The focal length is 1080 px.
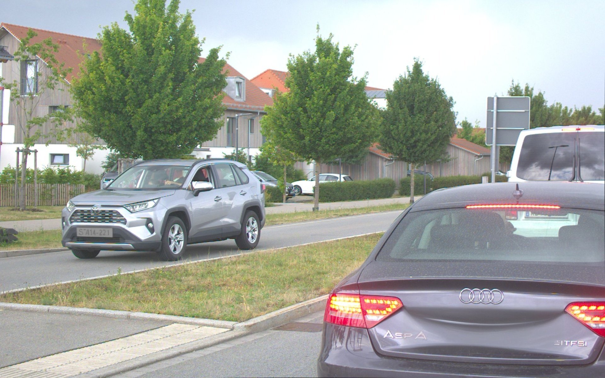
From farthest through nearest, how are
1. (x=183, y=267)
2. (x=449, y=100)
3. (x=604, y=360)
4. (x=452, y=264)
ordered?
(x=449, y=100) → (x=183, y=267) → (x=452, y=264) → (x=604, y=360)

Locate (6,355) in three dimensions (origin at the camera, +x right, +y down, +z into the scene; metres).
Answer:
(-2.34, 1.34, 8.58)

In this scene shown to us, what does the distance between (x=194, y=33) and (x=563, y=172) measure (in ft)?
64.2

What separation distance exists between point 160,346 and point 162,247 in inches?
301

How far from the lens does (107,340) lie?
30.3 ft

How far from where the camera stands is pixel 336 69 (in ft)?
135

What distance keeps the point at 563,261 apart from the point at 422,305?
646 millimetres

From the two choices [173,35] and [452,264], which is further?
[173,35]

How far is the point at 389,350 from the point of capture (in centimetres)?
471

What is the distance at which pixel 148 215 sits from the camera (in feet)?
54.5

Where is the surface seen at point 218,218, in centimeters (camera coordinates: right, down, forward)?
(-138, 56, 1820)

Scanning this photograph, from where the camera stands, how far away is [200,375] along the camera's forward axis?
7.97 meters

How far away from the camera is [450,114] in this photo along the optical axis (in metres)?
52.4

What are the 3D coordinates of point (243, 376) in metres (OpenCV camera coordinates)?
(-0.42, 1.40, 7.97)

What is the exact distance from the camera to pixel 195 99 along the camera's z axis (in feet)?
98.2

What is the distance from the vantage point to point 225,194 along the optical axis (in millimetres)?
18424

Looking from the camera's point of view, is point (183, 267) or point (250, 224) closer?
point (183, 267)

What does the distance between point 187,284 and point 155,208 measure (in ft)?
13.2

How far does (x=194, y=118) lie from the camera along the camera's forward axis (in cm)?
3023

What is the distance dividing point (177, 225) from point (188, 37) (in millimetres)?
14930

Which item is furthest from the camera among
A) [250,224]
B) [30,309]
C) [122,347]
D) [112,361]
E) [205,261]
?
[250,224]

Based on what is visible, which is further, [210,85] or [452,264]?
[210,85]

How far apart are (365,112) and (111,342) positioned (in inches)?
1321
